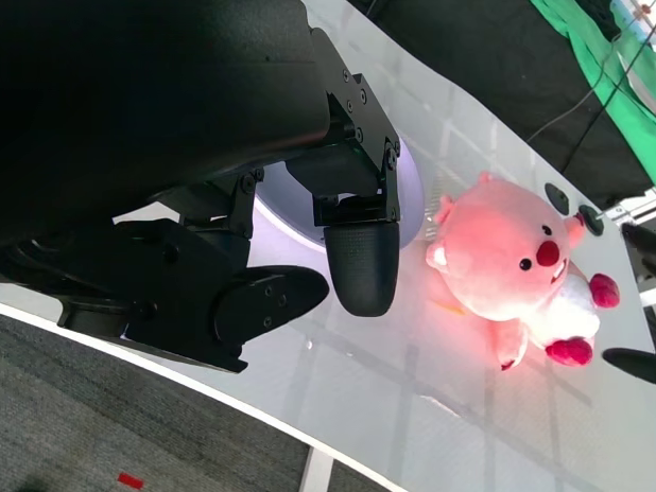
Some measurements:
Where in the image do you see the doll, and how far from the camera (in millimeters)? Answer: 512,268, 337 millimeters
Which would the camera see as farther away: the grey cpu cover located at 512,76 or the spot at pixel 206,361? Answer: No grey cpu cover in this image
